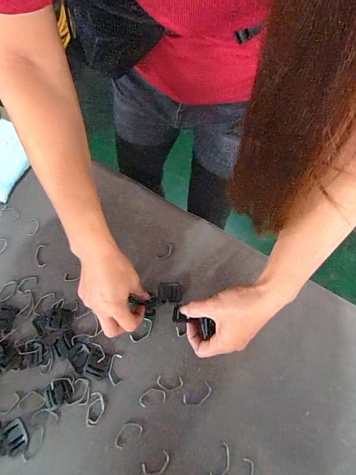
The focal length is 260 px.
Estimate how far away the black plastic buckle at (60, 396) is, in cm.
34.6
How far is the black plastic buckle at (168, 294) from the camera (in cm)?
39.7
